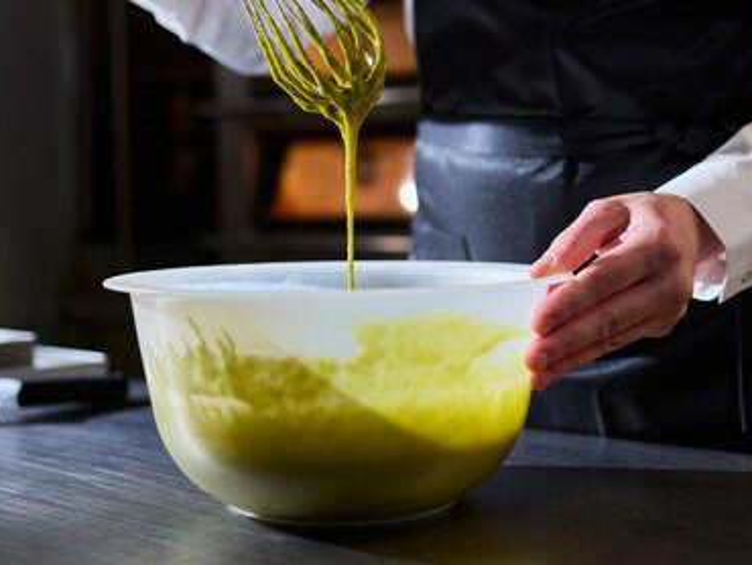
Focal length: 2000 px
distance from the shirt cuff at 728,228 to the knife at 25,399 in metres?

Approx. 0.55 m

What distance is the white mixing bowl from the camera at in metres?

Approx. 1.12 m

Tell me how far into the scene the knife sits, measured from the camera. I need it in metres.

Approx. 1.52 m

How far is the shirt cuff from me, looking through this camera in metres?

Approx. 1.38 m

